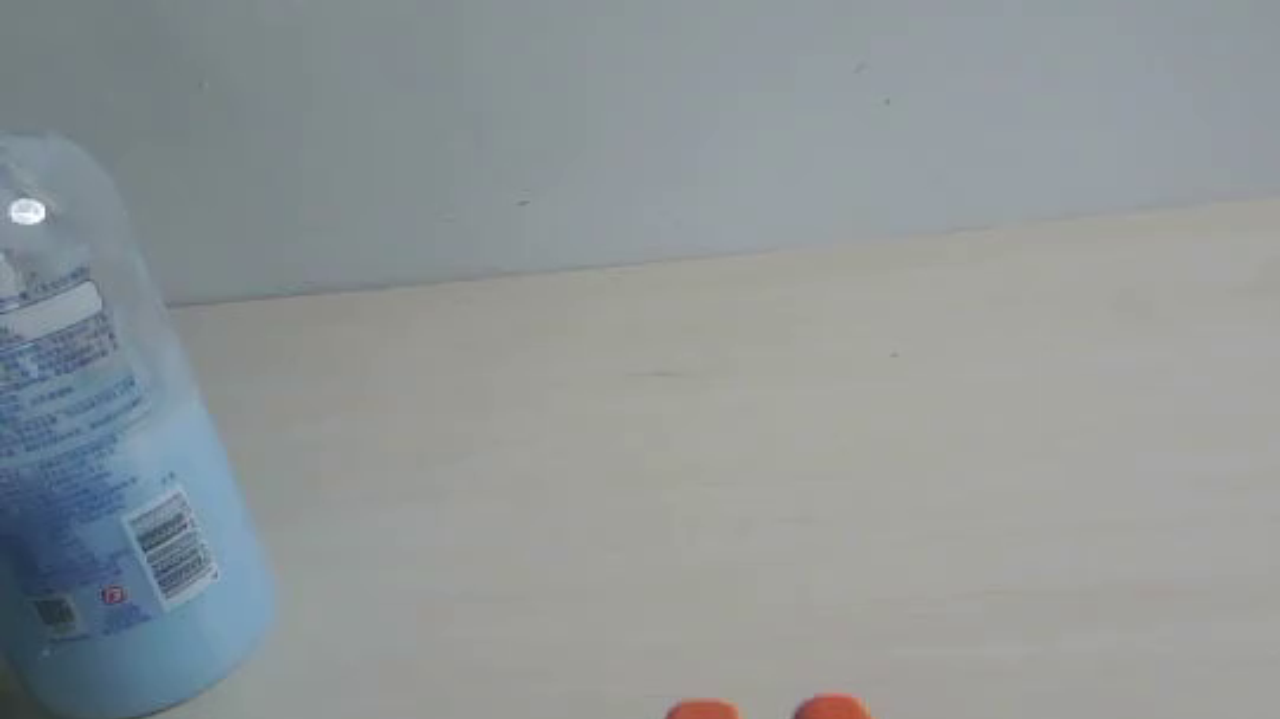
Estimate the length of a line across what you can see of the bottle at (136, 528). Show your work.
Real span: about 15.8 cm
Edge pixels: (136, 244), (136, 717)
Span in the image = 717 - 244 = 473 px
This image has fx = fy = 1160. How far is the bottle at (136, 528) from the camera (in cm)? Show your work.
Distance = focal length * real span / span in the image = 1160 * 15.8 / 473 = 38.7 cm
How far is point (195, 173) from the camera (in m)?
0.652
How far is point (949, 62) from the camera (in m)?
0.629
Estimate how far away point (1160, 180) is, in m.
0.669
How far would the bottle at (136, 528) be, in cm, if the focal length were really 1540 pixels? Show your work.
Distance = focal length * real span / span in the image = 1540 * 15.8 / 473 = 51.4 cm
